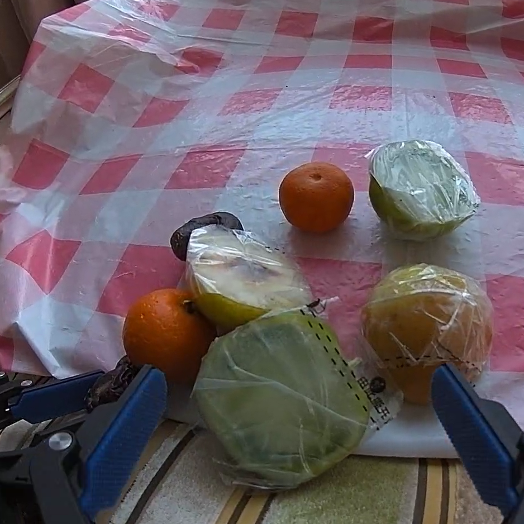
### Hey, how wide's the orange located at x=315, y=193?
roughly 4.1cm

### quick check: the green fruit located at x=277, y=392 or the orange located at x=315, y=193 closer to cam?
the green fruit

